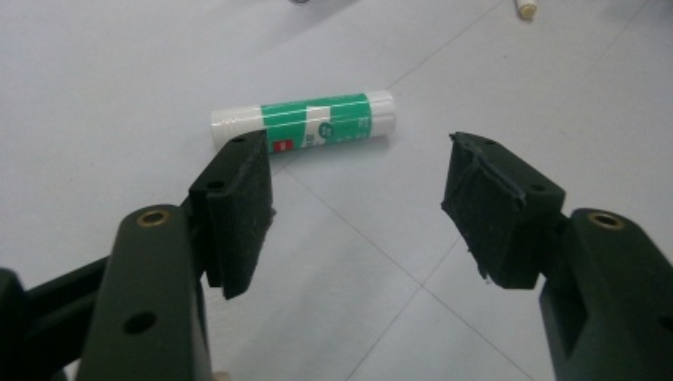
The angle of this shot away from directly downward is 33 degrees.
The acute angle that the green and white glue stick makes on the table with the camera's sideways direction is 12 degrees.
